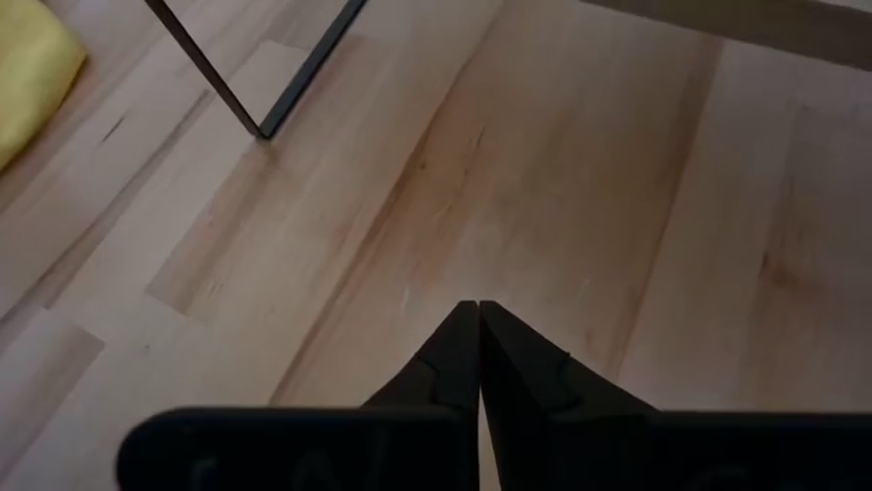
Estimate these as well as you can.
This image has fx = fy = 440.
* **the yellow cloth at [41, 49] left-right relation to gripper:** left
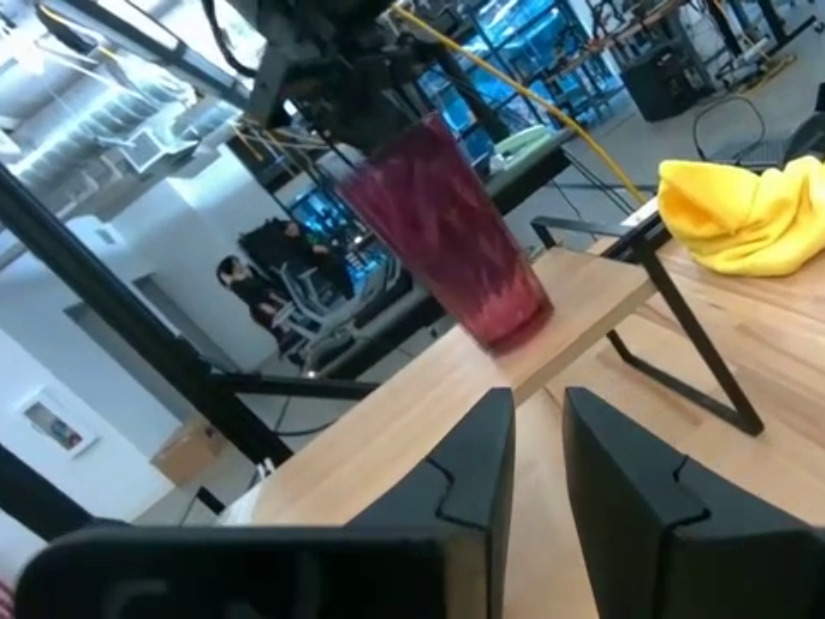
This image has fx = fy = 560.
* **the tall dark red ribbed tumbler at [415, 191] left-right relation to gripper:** left
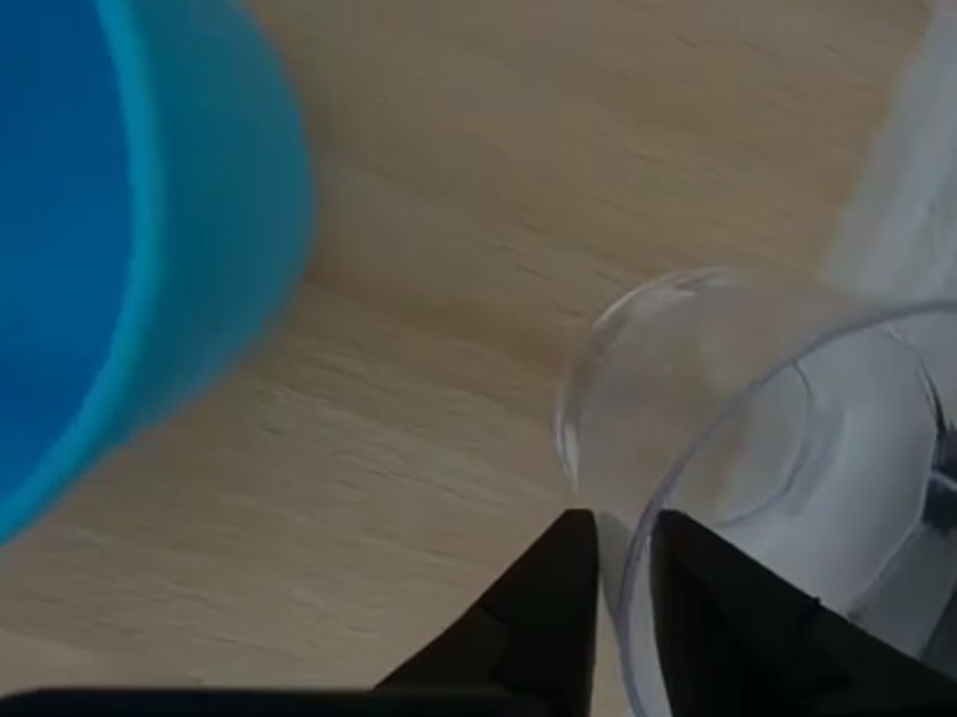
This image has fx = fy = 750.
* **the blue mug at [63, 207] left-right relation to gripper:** left
